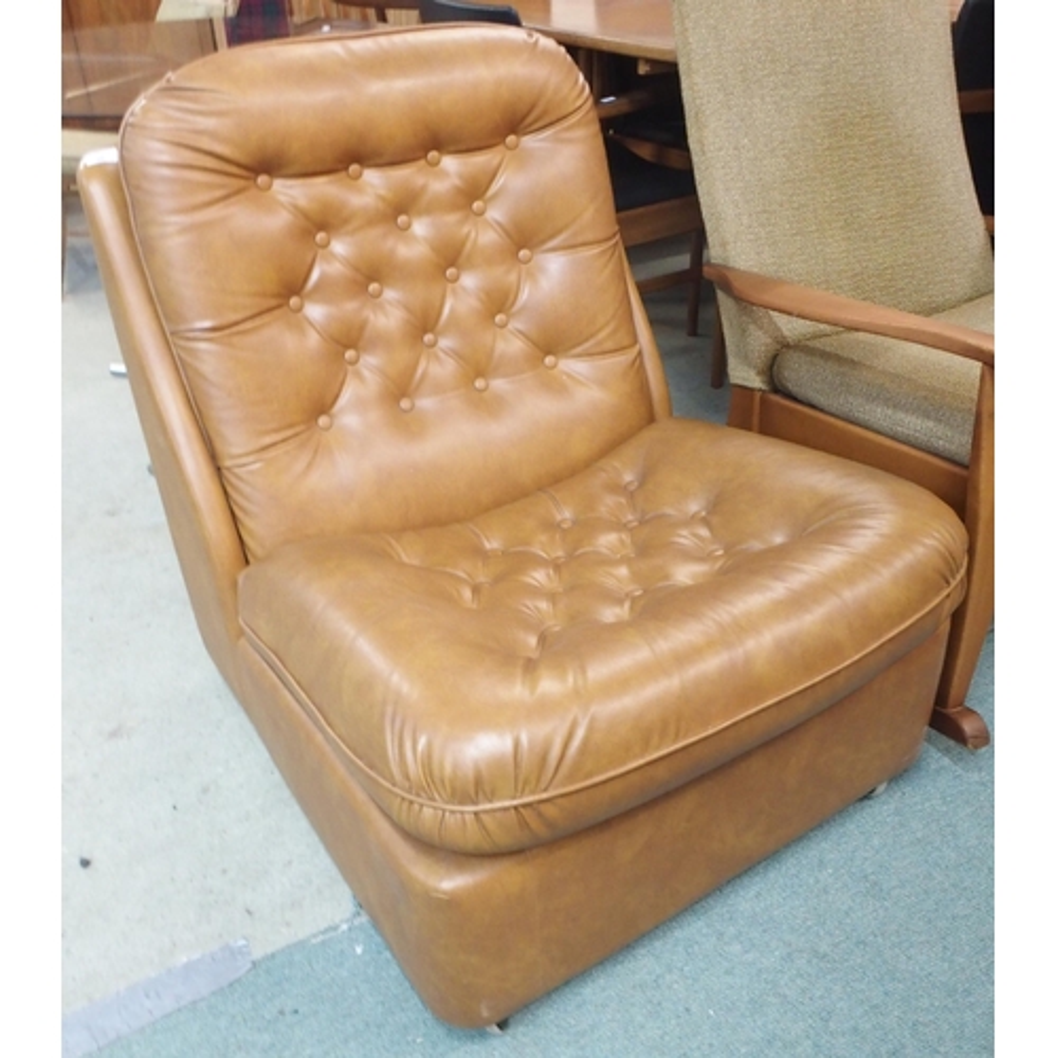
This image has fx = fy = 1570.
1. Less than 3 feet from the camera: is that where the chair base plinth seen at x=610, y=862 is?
No.
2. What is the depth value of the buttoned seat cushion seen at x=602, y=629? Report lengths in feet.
About 4.7 feet.
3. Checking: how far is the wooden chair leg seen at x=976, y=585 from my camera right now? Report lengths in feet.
About 5.5 feet.
